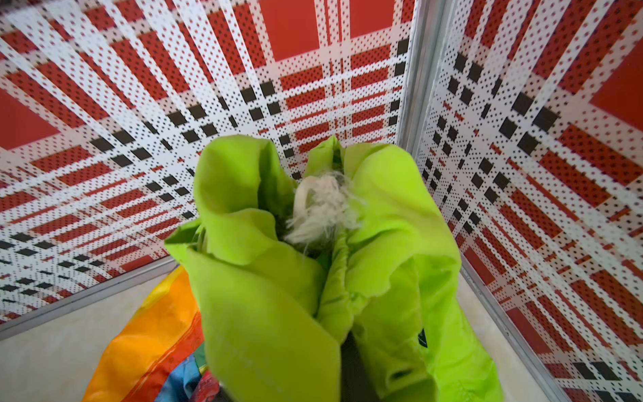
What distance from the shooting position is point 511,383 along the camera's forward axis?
0.330m

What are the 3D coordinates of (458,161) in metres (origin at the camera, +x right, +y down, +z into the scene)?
(0.245, -0.067, 0.403)

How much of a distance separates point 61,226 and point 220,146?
1.747 feet

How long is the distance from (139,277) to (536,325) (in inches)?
30.74

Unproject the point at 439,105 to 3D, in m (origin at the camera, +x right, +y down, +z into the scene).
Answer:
(0.210, -0.159, 0.401)

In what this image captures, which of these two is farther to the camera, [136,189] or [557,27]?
[136,189]

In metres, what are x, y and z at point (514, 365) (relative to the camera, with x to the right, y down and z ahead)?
(0.289, 0.230, 0.341)

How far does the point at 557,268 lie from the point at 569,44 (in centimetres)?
24.7

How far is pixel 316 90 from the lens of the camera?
1.234 ft

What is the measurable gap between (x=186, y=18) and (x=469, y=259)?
1.937 ft

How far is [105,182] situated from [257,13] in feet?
1.141

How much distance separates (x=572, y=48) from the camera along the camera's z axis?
207 millimetres

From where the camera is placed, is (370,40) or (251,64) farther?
(370,40)

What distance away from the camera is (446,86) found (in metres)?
0.370

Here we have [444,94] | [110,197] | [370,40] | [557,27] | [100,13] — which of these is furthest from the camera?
[110,197]

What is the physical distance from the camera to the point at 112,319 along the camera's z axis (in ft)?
1.558

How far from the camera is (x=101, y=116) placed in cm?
30.7

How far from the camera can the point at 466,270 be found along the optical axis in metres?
0.464

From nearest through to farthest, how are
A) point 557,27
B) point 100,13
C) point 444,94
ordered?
point 557,27
point 100,13
point 444,94

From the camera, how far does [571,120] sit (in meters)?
0.226

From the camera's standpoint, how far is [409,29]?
1.131 feet

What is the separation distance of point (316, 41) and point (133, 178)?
366mm

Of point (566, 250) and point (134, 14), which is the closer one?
point (134, 14)
